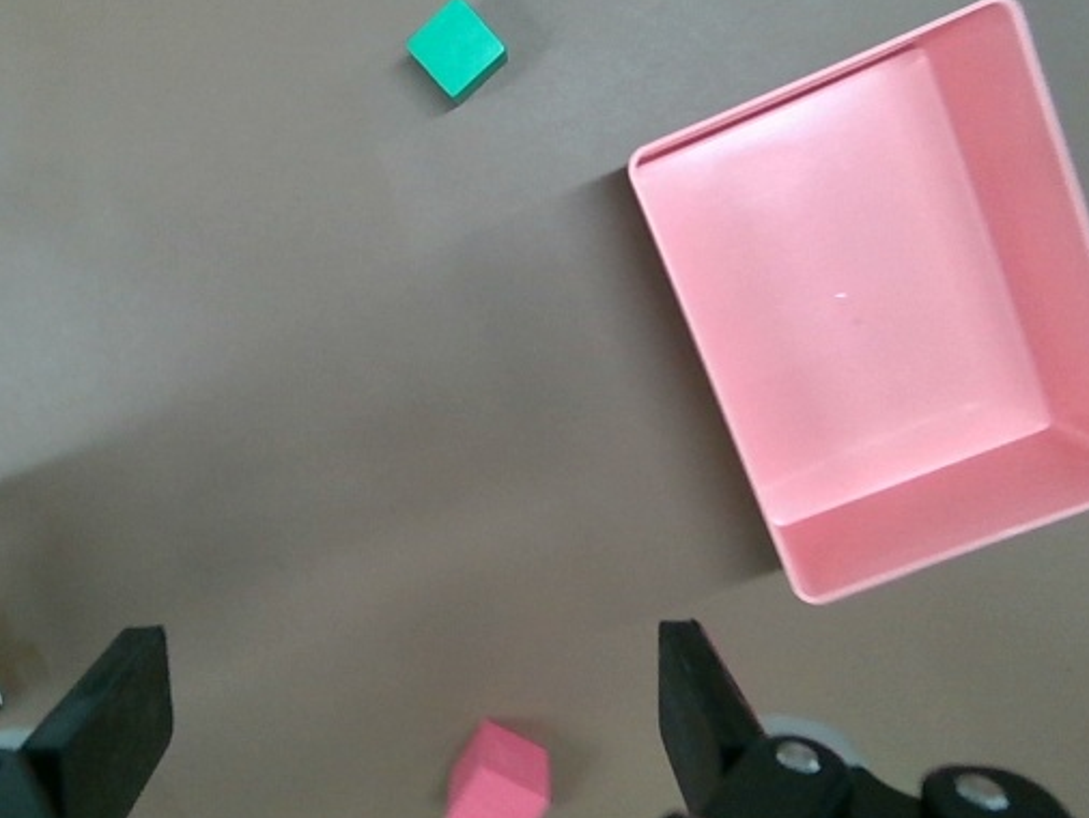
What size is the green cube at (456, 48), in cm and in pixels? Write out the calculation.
True size ~ 5.4 cm
Edge pixels: (428, 20), (486, 78)
Apparent size = sqrt((486 - 428)**2 + (78 - 20)**2) = 82 px
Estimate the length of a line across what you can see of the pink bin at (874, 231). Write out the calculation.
True size ~ 33.6 cm
Edge pixels: (819, 75), (985, 543)
Apparent size = sqrt((985 - 819)**2 + (543 - 75)**2) = 497 px
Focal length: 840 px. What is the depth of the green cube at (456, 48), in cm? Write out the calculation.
Distance from the camera = focal length * true size / apparent size = 840 * 5.4 / 82 = 55.3 cm
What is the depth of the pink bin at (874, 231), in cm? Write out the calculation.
Distance from the camera = focal length * true size / apparent size = 840 * 33.6 / 497 = 56.8 cm
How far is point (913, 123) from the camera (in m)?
0.586
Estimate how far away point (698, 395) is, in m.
0.632
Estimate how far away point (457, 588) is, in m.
0.674
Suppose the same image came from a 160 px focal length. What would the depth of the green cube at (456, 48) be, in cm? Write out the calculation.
Distance from the camera = focal length * true size / apparent size = 160 * 5.4 / 82 = 10.5 cm
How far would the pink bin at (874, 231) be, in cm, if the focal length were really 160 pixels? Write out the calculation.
Distance from the camera = focal length * true size / apparent size = 160 * 33.6 / 497 = 10.8 cm
